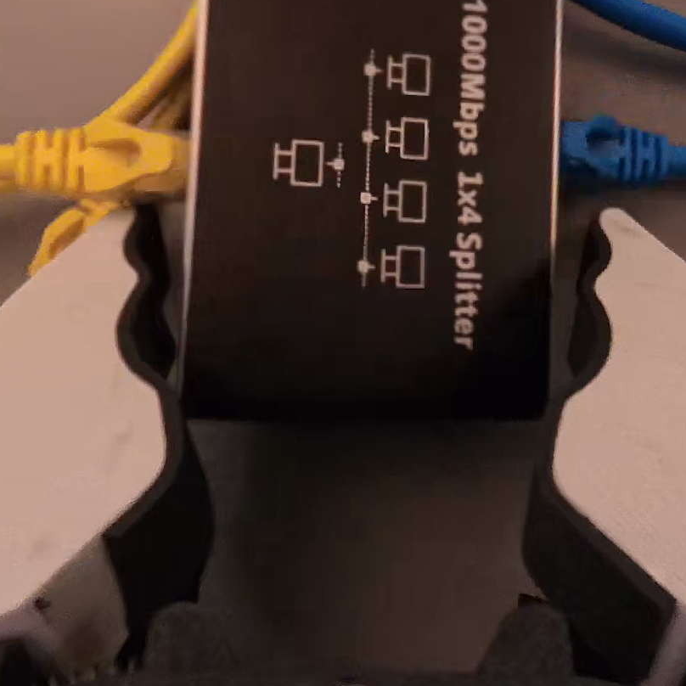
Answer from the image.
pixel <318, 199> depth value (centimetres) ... 11.1
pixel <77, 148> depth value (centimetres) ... 11.5
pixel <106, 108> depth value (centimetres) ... 14.8
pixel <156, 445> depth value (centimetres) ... 8.0
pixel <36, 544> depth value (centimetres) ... 7.2
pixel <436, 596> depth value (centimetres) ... 14.9
